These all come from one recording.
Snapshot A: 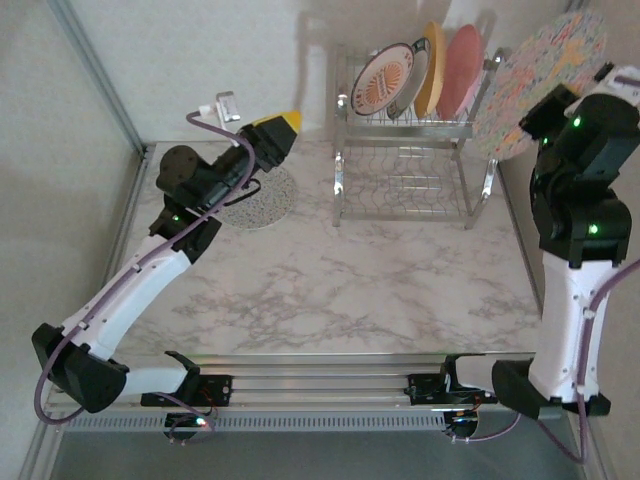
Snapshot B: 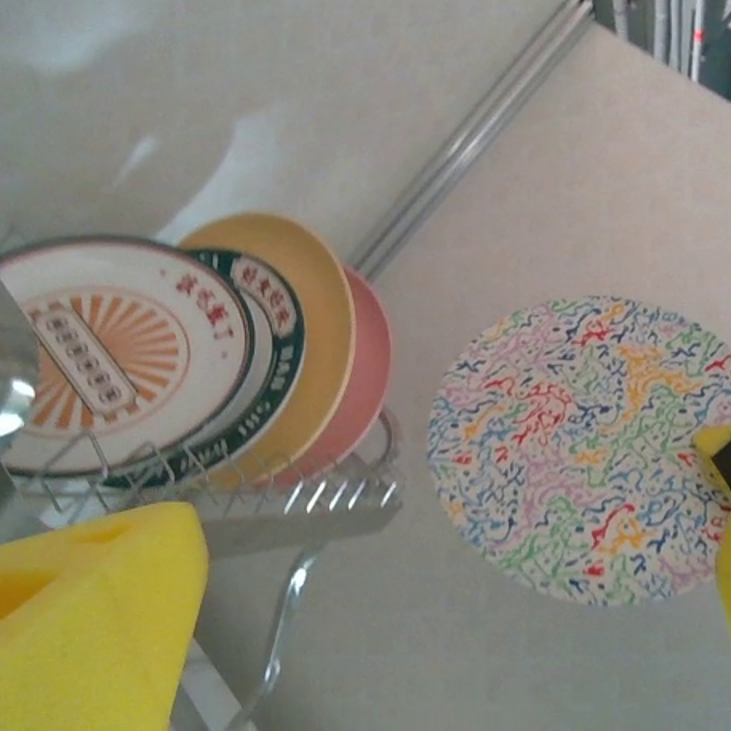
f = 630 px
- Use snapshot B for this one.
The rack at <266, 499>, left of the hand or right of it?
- Left
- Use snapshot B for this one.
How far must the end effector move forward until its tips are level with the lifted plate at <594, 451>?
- About 29.1 centimeters
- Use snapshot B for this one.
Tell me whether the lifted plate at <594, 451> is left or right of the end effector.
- Right
